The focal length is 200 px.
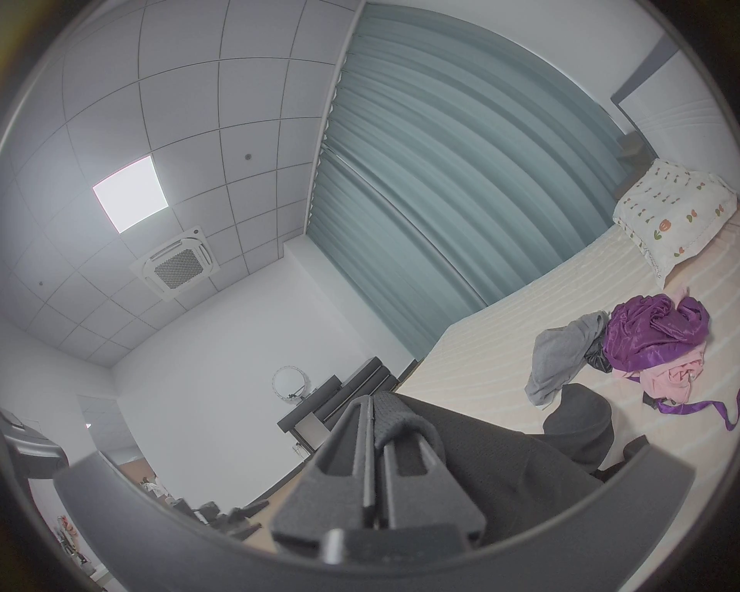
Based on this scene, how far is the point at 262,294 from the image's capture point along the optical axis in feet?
10.04

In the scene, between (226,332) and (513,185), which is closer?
(513,185)

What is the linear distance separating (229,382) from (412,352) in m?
2.78

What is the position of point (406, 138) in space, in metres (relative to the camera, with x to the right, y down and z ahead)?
(0.311, -1.314, 1.382)

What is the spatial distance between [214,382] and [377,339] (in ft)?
8.31

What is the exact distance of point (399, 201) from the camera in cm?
179.2

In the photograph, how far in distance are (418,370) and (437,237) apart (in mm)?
1160

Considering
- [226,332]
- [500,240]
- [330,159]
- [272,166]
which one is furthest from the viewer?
[226,332]

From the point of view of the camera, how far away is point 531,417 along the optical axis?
395 mm

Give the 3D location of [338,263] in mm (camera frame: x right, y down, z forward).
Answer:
(-500, -523, 3153)

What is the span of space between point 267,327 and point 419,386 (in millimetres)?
2550

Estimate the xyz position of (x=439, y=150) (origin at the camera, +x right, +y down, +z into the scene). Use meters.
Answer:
(0.541, -1.120, 1.276)

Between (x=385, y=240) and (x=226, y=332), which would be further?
(x=226, y=332)

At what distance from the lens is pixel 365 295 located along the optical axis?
3068 mm

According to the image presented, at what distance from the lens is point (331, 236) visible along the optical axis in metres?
2.88

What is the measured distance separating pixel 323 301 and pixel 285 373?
124.3cm

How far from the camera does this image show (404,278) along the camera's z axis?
2.31m

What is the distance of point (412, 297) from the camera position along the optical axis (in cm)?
238.2

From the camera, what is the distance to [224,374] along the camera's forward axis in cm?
238.7

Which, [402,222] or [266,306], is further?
[266,306]

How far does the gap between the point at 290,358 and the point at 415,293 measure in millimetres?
2043

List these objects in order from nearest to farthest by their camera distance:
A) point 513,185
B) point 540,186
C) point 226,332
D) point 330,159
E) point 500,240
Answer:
point 540,186, point 513,185, point 500,240, point 330,159, point 226,332

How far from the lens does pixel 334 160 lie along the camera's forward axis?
6.675 feet
